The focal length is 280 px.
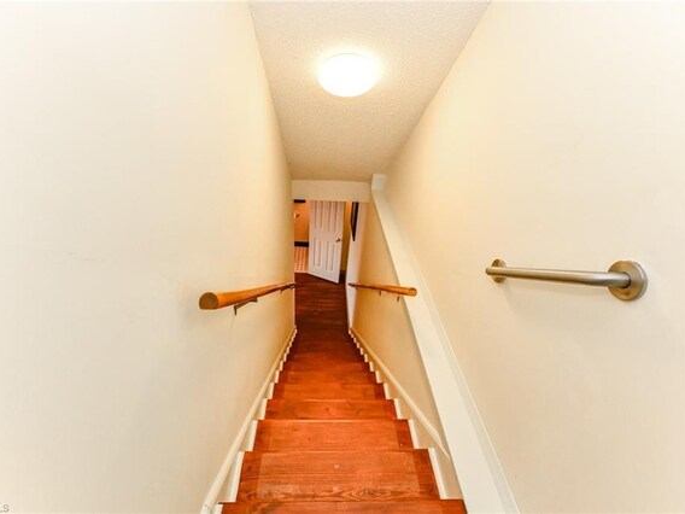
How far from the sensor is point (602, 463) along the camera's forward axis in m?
0.65

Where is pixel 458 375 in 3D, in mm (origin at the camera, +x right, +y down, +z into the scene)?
(528, 538, 1288)

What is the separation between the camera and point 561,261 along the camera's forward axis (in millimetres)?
795

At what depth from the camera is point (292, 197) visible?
12.7 feet

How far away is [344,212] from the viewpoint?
254 inches

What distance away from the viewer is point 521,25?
102cm

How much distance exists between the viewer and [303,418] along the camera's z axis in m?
1.64

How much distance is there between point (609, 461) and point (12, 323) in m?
1.12

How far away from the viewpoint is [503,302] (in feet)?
3.35

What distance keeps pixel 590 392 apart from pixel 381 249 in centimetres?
239

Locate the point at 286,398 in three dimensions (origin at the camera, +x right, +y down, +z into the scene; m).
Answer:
(-0.37, 0.94, 1.88)

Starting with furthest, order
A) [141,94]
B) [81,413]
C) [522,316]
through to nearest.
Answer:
[522,316], [141,94], [81,413]

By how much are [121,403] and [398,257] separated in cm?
189

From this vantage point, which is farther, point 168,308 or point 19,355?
point 168,308

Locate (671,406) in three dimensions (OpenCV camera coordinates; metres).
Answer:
(0.60, 0.27, 0.52)

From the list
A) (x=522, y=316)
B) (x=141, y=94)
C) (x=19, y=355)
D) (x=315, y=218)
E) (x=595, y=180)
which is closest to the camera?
(x=19, y=355)

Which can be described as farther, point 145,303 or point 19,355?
point 145,303

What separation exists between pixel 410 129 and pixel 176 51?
204cm

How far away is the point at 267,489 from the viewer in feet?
3.60

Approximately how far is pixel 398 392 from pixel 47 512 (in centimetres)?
174

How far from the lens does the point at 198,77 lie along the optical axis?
32.8 inches

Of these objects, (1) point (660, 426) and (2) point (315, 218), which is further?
(2) point (315, 218)

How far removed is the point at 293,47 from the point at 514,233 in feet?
4.70
